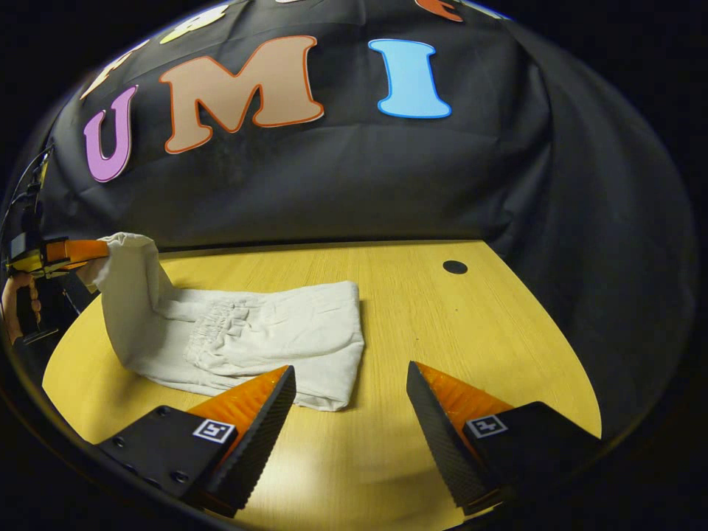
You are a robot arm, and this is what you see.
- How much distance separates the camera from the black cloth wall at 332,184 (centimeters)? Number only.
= 51.0
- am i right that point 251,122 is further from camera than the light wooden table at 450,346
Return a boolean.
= True
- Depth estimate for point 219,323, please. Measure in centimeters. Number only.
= 30.1
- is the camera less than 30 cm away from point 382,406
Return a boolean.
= True
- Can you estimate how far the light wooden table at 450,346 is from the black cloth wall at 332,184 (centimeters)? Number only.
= 44.5
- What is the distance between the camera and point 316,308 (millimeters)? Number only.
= 344
